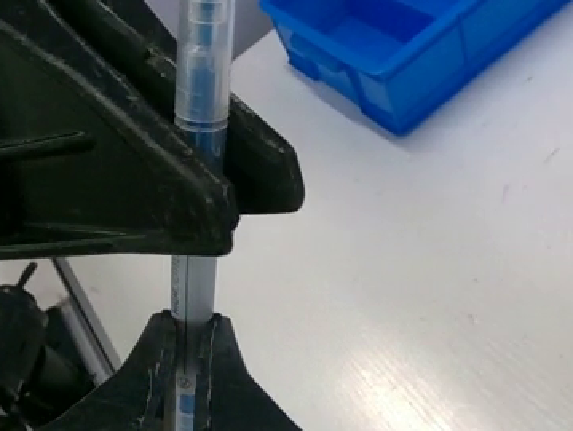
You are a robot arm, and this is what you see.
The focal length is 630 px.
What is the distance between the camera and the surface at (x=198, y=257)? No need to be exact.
13 cm
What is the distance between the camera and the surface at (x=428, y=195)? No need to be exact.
54 cm
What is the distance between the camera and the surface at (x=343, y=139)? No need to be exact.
61 cm
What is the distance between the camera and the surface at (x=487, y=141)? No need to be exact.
55 cm
